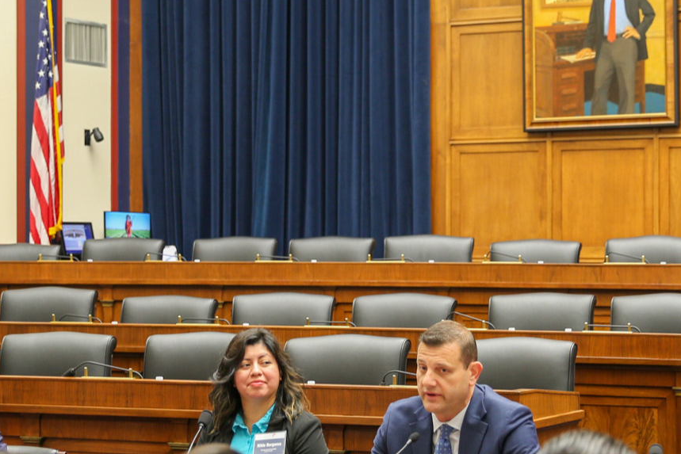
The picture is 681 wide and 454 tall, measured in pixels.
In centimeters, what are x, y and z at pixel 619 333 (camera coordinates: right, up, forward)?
(110, -42, 532)

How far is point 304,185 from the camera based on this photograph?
35.3ft

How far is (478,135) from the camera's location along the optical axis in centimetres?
1005

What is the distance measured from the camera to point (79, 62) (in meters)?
10.7

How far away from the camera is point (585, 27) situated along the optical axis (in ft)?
31.3

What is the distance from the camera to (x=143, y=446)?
4.78 meters

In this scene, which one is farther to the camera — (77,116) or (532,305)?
(77,116)

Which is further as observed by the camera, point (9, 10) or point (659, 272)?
point (9, 10)

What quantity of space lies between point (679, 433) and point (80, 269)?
351 centimetres

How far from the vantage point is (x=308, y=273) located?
706 cm

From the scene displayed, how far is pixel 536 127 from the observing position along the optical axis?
9708mm

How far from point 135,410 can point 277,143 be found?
20.2 feet

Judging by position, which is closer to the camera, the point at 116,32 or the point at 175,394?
the point at 175,394

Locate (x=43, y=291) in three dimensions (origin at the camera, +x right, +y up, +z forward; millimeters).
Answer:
(-1429, -311, 6621)

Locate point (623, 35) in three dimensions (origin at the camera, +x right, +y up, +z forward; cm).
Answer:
(196, 133, 937)

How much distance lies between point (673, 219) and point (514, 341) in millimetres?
4765

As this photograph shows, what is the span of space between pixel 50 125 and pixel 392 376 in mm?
5477

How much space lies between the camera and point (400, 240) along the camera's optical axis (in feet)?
24.7

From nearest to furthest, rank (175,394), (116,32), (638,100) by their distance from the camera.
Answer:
(175,394) → (638,100) → (116,32)

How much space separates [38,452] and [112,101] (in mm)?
7740

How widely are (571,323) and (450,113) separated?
4.69 meters

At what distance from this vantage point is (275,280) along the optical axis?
23.1ft

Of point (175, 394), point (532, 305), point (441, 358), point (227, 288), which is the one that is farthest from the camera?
point (227, 288)
